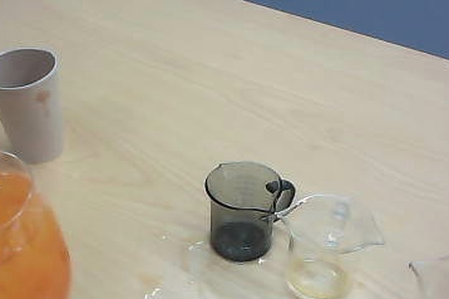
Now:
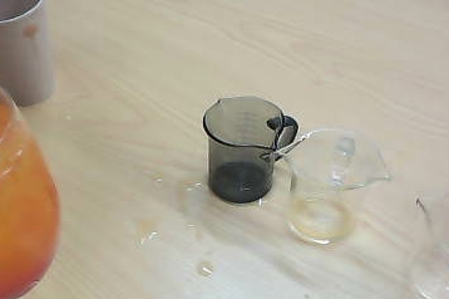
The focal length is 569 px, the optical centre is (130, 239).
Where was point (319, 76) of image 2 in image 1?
[315, 141]
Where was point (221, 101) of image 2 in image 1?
[222, 165]
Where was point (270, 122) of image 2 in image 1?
[268, 186]
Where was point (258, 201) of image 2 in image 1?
[258, 260]
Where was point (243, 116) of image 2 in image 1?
[243, 179]
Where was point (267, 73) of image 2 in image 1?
[266, 137]
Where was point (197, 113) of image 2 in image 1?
[199, 175]
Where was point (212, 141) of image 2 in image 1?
[214, 203]
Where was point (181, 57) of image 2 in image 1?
[184, 120]
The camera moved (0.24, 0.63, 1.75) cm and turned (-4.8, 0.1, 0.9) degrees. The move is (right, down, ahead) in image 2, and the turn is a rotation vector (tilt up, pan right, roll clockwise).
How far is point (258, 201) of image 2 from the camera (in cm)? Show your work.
In image 1: (258, 260)
Lens distortion: small
Without the rotation = (258, 260) rotated by (4.8, -0.1, -0.9) degrees = (257, 210)
Shift in y = 210 - 201 = 9 px, too small to triangulate
Depth ~ 45.0 cm
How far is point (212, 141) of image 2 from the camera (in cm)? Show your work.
In image 1: (214, 203)
Lens distortion: small
Without the rotation = (214, 203) rotated by (4.8, -0.1, -0.9) degrees = (213, 153)
Shift in y = 153 - 141 = 12 px
Pixels from centre = 153 - 239 = -86 px
Depth = (focal length * move down - pixels from centre * move ahead) / shift = (569 * 0.63 - (-86) * 1.75) / 12 = (358.47 - (-150.5)) / 12 = 508.97 / 12 = 42.4 cm
